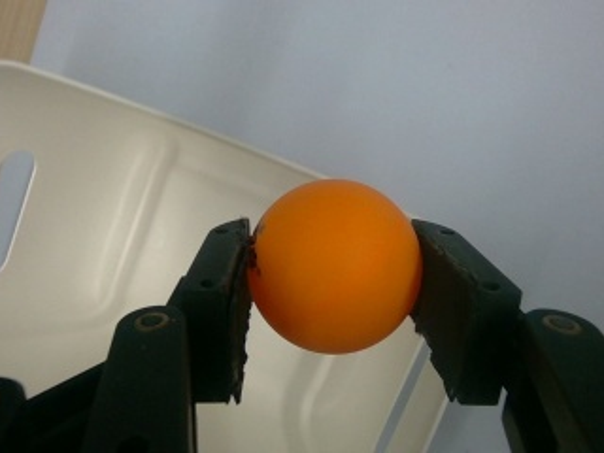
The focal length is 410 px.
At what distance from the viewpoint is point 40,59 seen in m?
0.350

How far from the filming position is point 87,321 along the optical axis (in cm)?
33.0

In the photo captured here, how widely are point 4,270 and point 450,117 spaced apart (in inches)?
12.53

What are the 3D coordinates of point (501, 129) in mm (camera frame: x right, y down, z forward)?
(138, -68, 286)

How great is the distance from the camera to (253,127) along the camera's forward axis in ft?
1.046

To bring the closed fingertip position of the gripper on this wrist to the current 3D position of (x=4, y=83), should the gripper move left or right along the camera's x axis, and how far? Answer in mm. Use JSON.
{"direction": "left", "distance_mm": 155}

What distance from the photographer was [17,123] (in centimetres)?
22.8

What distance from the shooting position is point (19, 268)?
0.889 ft

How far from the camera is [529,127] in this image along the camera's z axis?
0.283 m

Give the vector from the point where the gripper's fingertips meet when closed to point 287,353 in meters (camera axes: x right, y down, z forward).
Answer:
(-0.019, 0.092, 0.206)

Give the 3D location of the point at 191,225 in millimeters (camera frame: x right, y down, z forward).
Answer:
(-89, -1, 330)

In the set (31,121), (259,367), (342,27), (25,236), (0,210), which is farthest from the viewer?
(0,210)

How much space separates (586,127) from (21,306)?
0.404 meters

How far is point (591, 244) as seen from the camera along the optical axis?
280 millimetres

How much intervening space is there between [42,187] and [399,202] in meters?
0.245

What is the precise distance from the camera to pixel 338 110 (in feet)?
1.004

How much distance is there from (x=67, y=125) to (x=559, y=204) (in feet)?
1.086

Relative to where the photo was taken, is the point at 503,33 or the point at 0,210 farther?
the point at 0,210

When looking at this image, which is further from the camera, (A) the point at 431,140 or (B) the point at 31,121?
(A) the point at 431,140

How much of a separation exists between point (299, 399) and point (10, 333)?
0.686ft

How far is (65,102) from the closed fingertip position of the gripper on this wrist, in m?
0.211

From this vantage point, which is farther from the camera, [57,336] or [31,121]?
[57,336]

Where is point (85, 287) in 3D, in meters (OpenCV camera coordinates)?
(-0.177, 0.050, 0.330)

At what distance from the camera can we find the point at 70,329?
0.317 metres

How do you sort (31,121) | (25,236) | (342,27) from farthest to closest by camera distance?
(342,27) → (25,236) → (31,121)

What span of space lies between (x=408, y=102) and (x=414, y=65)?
0.027 meters

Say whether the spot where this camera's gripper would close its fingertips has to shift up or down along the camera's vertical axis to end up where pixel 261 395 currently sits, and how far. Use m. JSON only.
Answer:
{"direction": "down", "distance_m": 0.125}
